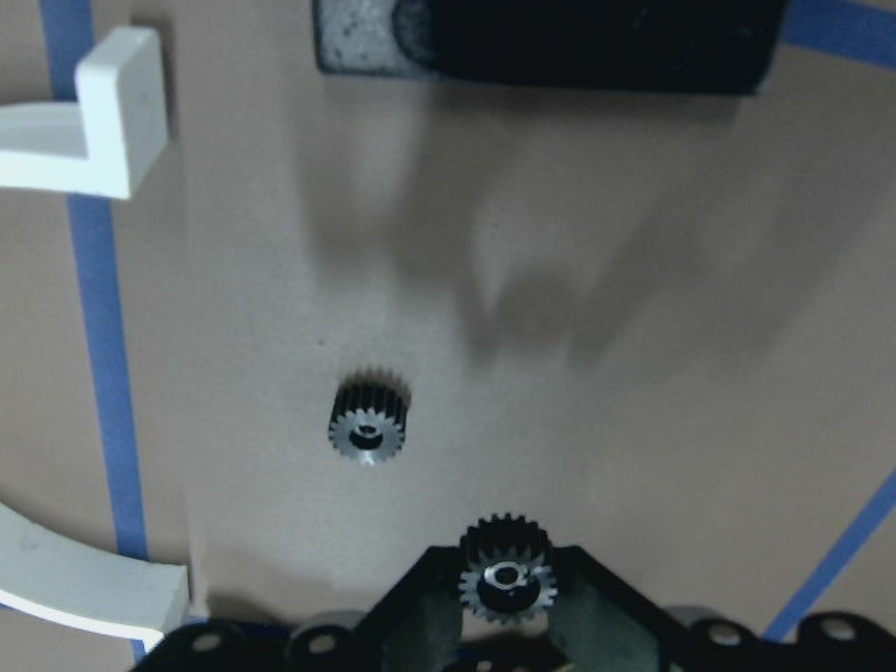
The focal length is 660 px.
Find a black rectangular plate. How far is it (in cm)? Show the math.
Position in the image: (546, 44)
Endpoints: (315, 48), (774, 48)
Apparent size = 774 - 315 = 459 px
Actual size ≈ 8.9 cm
Distance from the camera = focal length * actual size / apparent size = 660 * 8.9 / 459 = 12.8 cm
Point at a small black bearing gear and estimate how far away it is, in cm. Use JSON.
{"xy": [507, 569], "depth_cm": 13.9}
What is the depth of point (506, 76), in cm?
13.0
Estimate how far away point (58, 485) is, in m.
0.219
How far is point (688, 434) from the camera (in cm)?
21.1
